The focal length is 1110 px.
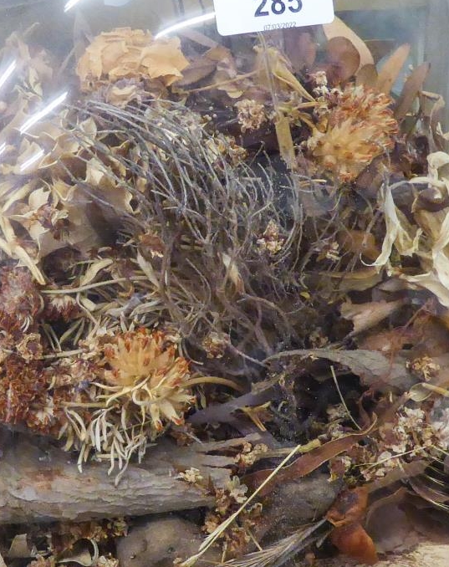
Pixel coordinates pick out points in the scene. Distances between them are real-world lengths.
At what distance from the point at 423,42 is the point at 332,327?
0.57 feet

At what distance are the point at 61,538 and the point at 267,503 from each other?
0.10 metres

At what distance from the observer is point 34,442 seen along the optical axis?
1.65 feet

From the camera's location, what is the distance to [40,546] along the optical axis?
512mm

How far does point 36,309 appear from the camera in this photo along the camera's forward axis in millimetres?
492

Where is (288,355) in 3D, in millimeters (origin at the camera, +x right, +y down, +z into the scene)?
(31, 34, 525)

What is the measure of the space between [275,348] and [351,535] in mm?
108

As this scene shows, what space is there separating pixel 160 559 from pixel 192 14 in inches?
10.1

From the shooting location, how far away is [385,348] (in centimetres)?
54

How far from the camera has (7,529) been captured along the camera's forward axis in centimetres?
51

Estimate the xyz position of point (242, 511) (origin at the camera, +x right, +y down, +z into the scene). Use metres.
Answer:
(0.01, 0.11, 0.52)

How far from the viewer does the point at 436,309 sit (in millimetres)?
551

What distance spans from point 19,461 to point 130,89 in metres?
0.18

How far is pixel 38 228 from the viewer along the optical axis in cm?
50

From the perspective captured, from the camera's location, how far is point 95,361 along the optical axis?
49 centimetres

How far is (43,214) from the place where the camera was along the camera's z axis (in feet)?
1.64

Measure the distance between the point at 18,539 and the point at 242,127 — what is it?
22cm

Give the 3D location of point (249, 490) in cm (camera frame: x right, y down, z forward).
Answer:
(1, 10, 52)
